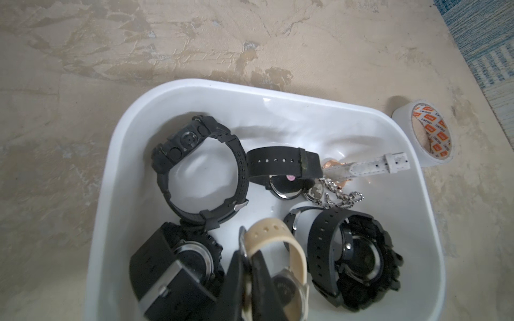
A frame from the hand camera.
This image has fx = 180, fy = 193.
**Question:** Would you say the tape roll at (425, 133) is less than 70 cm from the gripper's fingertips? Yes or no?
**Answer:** yes

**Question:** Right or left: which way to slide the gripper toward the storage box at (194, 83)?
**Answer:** left

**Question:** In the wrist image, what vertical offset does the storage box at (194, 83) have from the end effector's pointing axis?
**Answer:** up by 7.5 cm

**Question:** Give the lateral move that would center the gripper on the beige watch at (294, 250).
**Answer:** right by 2.8 cm

